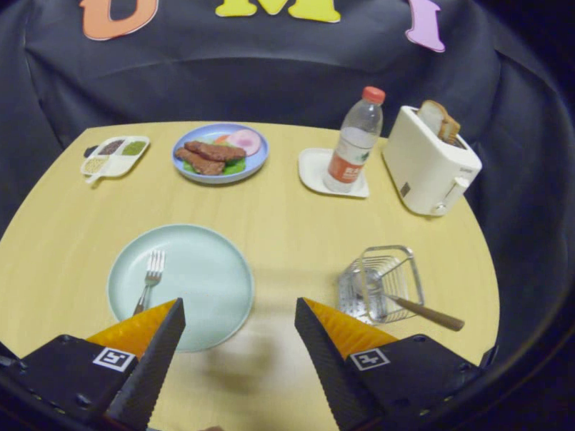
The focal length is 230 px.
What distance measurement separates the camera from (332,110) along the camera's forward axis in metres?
0.654

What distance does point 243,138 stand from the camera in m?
0.493

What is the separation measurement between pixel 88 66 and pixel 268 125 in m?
0.701

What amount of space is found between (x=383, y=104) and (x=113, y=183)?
81.4cm

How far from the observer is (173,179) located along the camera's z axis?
0.411 metres

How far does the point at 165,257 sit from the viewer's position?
29.9cm

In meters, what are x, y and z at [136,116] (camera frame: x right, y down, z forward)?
(-0.511, -0.401, 0.604)

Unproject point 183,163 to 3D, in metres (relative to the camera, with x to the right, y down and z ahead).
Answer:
(-0.207, -0.123, 0.423)

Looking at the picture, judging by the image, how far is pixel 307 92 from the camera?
1.980ft

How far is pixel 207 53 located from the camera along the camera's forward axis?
468 millimetres

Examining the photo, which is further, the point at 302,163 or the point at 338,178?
the point at 302,163

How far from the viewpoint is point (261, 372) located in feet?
0.731

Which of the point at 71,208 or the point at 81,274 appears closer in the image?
the point at 81,274

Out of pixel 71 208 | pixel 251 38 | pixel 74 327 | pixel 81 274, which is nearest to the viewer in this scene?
pixel 74 327

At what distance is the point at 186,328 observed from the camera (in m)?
0.242

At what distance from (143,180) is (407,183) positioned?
54.0 centimetres

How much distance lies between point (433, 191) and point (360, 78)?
463 millimetres
